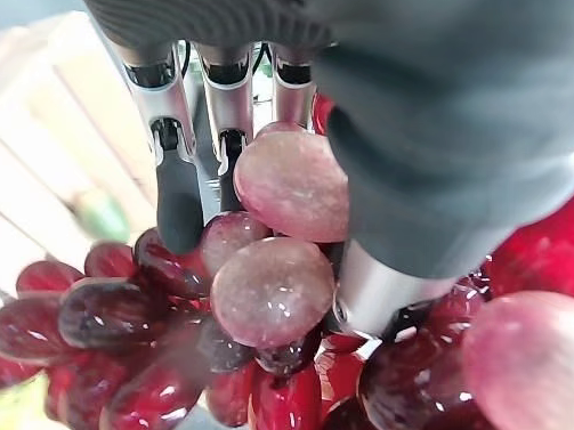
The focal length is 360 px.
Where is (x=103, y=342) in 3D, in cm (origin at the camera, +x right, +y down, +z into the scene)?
(-5.8, 4.0, 10.8)

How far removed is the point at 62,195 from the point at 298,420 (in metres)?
0.448

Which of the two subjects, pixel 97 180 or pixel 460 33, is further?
pixel 97 180

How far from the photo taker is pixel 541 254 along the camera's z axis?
0.267 feet

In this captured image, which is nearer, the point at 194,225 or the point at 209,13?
the point at 209,13

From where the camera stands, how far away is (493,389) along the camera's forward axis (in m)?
0.067

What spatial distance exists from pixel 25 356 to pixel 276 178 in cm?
10.2

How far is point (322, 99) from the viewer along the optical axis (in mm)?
164

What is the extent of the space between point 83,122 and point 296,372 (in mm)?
449

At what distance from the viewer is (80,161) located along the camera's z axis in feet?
1.530

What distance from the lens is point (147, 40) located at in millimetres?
83

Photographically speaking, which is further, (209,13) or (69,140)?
(69,140)

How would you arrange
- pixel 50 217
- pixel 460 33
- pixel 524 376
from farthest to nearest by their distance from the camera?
1. pixel 50 217
2. pixel 524 376
3. pixel 460 33

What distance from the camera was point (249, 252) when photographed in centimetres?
9.3

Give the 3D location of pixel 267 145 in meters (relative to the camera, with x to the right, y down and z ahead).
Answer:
(-0.006, -0.019, 0.105)

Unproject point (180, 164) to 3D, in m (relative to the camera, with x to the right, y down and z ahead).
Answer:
(-0.039, -0.018, 0.132)

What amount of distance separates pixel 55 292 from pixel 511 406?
14.3 cm

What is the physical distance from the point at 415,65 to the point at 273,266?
0.182 feet

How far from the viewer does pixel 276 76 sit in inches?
5.19

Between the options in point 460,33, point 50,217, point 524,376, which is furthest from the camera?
point 50,217

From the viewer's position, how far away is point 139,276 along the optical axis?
12.6 cm

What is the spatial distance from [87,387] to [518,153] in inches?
5.01

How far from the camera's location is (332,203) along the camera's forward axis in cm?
9.7
